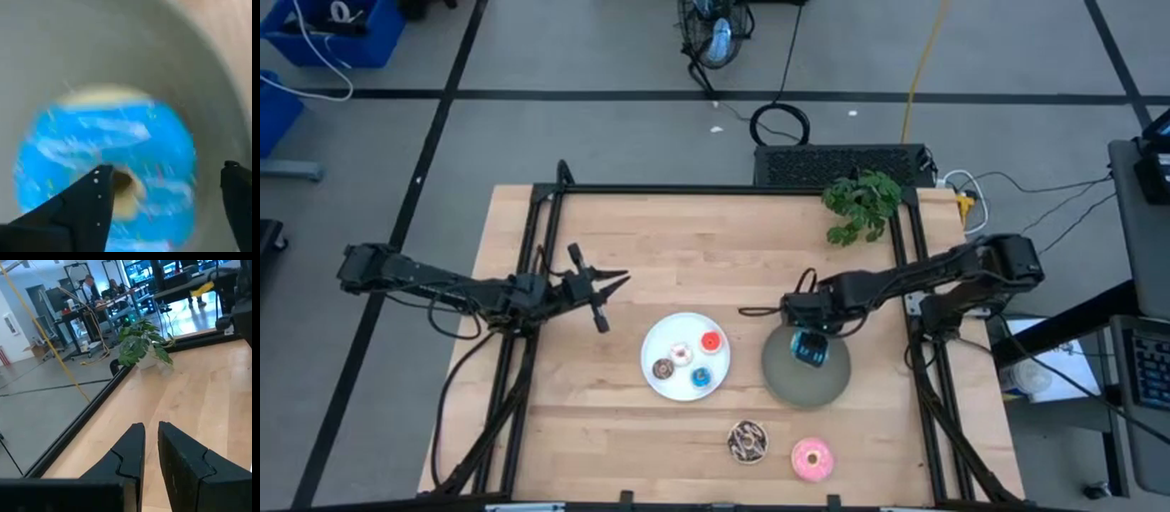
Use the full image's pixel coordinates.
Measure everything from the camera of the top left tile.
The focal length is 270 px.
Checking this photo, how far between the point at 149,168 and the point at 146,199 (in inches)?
0.52

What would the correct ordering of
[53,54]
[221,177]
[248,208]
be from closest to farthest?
[248,208], [221,177], [53,54]

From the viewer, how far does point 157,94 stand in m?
0.122

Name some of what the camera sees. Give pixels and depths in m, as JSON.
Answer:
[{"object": "blue sprinkled donut", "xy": [108, 134], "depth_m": 0.101}]

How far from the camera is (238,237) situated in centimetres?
8.6

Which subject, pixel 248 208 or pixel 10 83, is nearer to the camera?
pixel 248 208

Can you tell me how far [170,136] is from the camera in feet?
0.335

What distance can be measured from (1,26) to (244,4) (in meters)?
0.105

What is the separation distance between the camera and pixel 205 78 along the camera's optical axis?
12.0 centimetres

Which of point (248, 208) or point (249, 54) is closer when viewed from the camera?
point (248, 208)

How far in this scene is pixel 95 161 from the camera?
4.08 inches

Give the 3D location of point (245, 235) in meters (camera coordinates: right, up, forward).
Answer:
(0.038, -0.034, 0.081)

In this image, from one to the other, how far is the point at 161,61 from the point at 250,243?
0.266ft

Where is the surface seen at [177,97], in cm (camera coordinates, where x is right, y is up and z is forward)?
(2.4, 1.3, 12.3)

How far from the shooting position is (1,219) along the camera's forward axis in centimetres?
15.1

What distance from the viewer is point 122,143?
10.2 cm

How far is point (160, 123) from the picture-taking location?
0.101m
